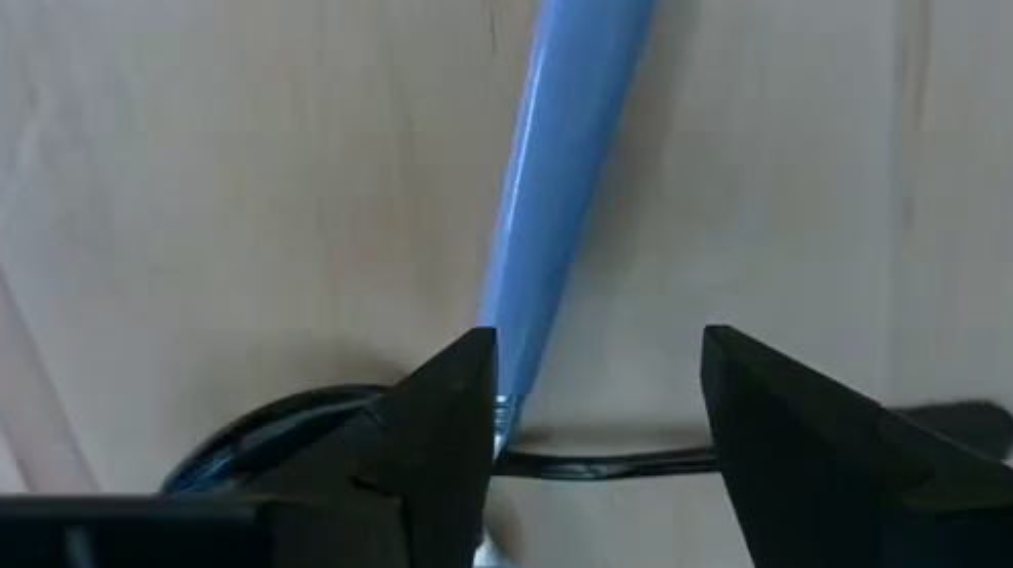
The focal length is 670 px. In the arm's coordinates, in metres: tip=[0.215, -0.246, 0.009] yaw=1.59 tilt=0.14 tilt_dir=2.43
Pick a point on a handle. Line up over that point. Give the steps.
Handle: pixel (597, 3)
Going straight down, the gripper lands at: (591, 324)
Gap right in the image ≈ -0.001 m
Gap up in the image ≈ 0.057 m
Image right, in the arm's axes = (cos(yaw), sin(yaw)) = (cos(1.59), sin(1.59)) = (-0.019, 1.000)
Image up, in the arm's axes = (-sin(yaw), cos(yaw)) = (-1.000, -0.019)
Move = gap right * image right + gap up * image up = -0.001 * (-0.019, 1.000) + 0.057 * (-1.000, -0.019) = (-0.057, -0.002) m
Target = tip + move = (0.215, -0.246) + (-0.057, -0.002) = (0.158, -0.248) m
Distance to move = sqrt((-0.057)^2 + (-0.002)^2) = 0.057 m
Already lined up (within 0.02 m)? 0.057 >= 0.02, so no
